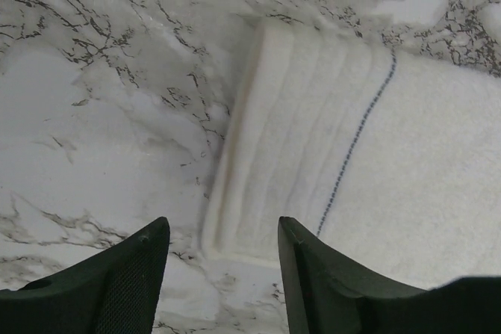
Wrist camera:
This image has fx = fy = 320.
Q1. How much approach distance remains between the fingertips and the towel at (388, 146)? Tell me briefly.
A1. 6.6 cm or so.

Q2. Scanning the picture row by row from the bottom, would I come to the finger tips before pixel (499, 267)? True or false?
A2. False.

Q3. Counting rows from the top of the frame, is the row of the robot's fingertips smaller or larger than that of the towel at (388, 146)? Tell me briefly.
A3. The row number is larger for the robot's fingertips.

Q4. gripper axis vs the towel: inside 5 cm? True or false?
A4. false

